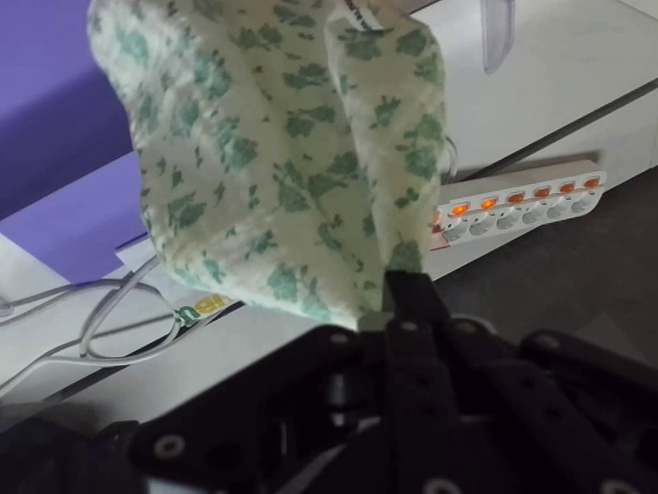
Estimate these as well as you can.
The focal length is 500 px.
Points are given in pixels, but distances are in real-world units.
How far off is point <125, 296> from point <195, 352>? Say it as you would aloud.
Sixteen centimetres
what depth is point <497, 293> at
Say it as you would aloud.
Seventy-seven centimetres
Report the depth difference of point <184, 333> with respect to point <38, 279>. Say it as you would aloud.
Fourteen centimetres
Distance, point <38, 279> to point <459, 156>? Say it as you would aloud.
Fifty-one centimetres
